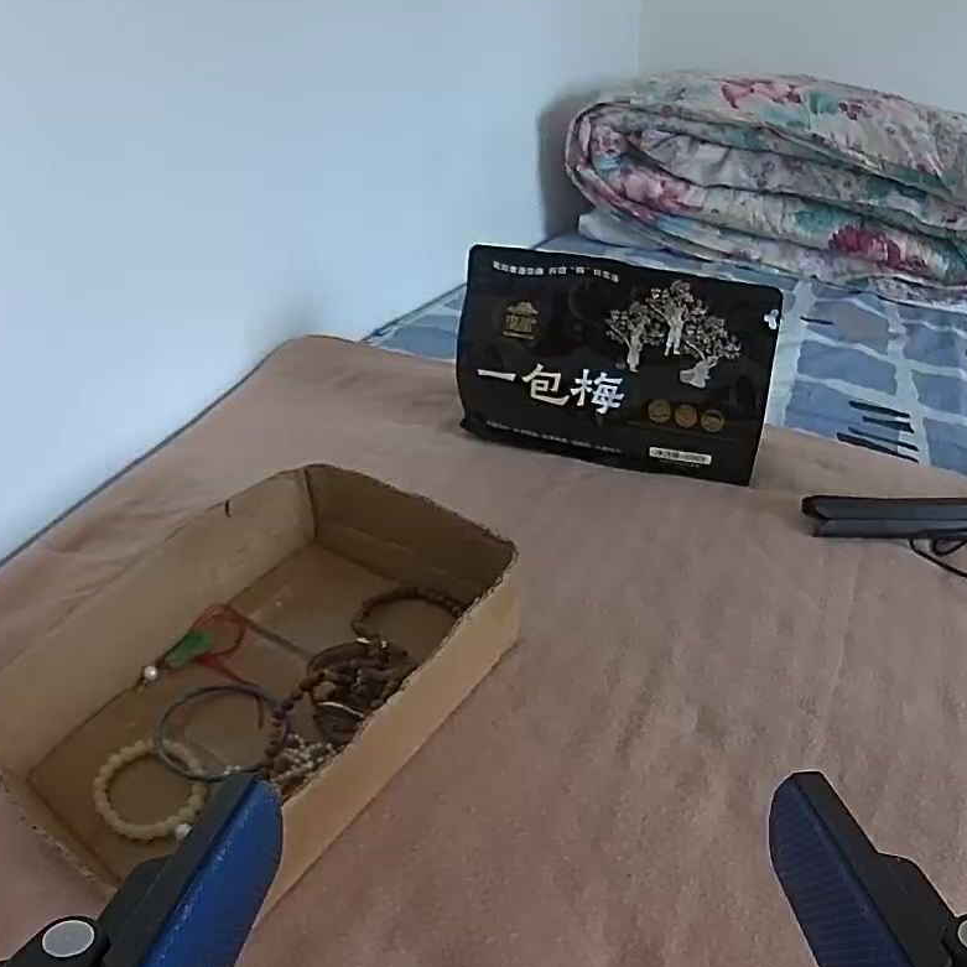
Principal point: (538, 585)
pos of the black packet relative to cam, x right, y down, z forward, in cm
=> (5.8, -15.7, 53.4)
